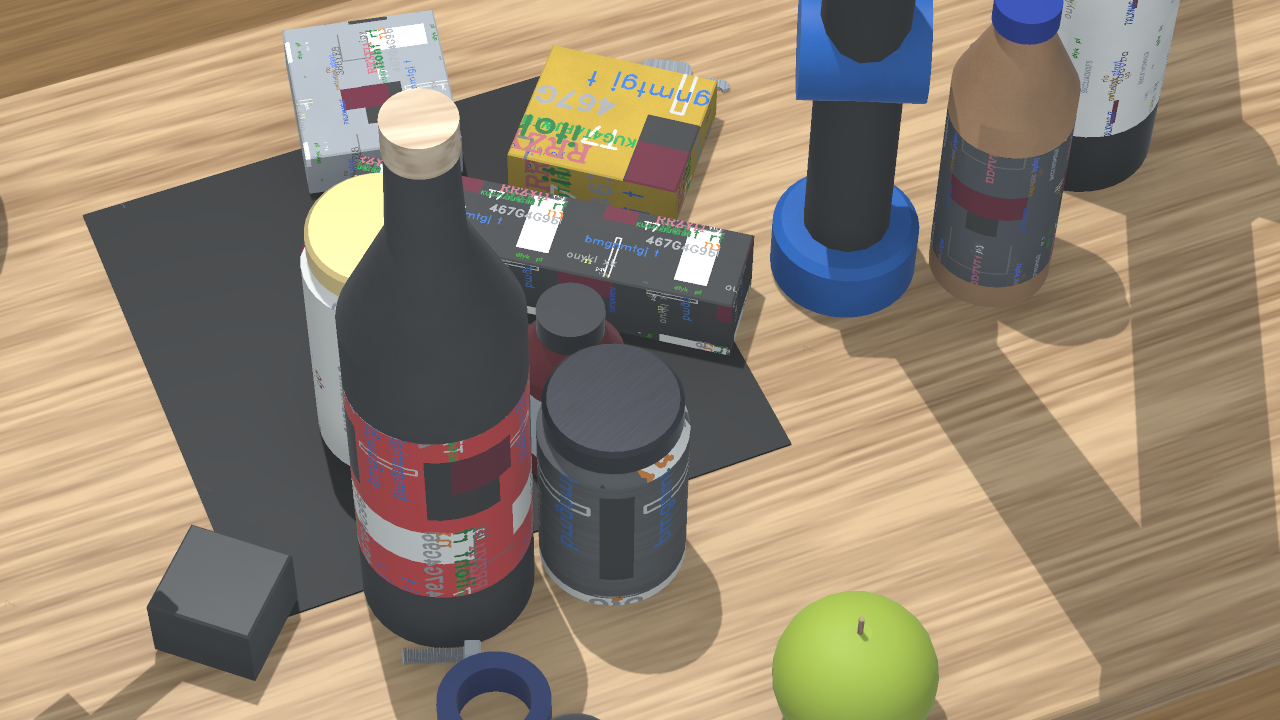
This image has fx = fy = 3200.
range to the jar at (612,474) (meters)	1.33
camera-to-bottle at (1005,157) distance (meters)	1.43
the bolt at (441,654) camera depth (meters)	1.38
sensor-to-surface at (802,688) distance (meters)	1.32
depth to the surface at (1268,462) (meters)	1.46
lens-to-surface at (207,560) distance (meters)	1.37
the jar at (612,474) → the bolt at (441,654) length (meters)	0.12
